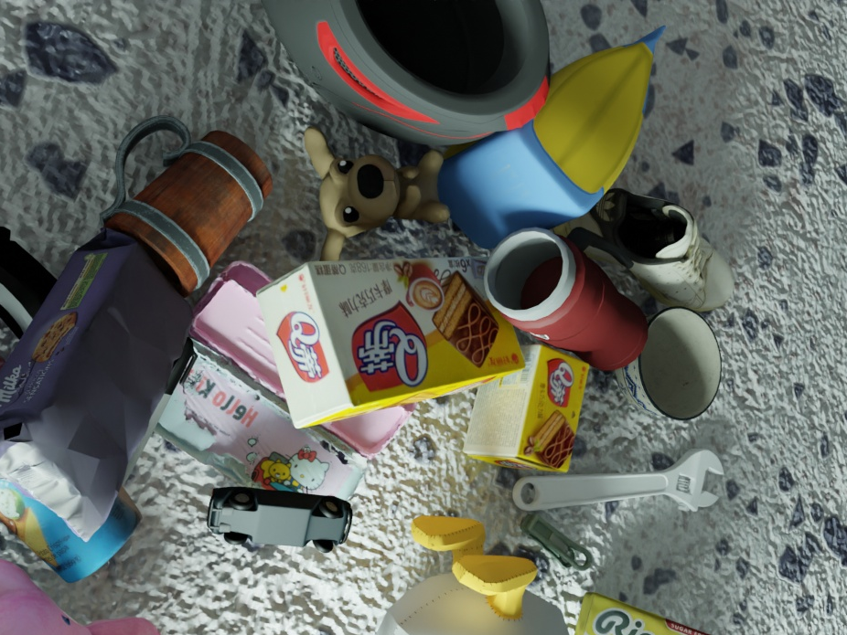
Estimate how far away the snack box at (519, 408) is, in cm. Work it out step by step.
Opposite edges: (539, 344), (513, 467)
Physical size ≈ 11.6 cm
Size in pixels = √((539 - 513)² + (467 - 344)²) = 126 px
Focal length ≈ 840 px
Distance from the camera = focal length × physical size / size in pixels = 840 × 11.6 / 126 = 77.3 cm
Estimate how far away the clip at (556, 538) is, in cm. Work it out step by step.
Opposite edges: (523, 517), (589, 567)
Physical size ≈ 8.0 cm
Size in pixels = √((589 - 523)² + (567 - 517)²) = 83 px
Distance from the camera = focal length × physical size / size in pixels = 840 × 8.0 / 83 = 81.0 cm
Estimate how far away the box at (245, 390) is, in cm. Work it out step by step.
Opposite edges: (198, 302), (390, 440)
Physical size ≈ 19.3 cm
Size in pixels = √((390 - 198)² + (440 - 302)²) = 236 px
Distance from the camera = focal length × physical size / size in pixels = 840 × 19.3 / 236 = 68.7 cm
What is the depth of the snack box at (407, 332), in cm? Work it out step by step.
Opposite edges: (281, 387), (514, 328)
Physical size ≈ 19.3 cm
Size in pixels = √((514 - 281)² + (387 - 328)²) = 240 px
Distance from the camera = focal length × physical size / size in pixels = 840 × 19.3 / 240 = 67.5 cm
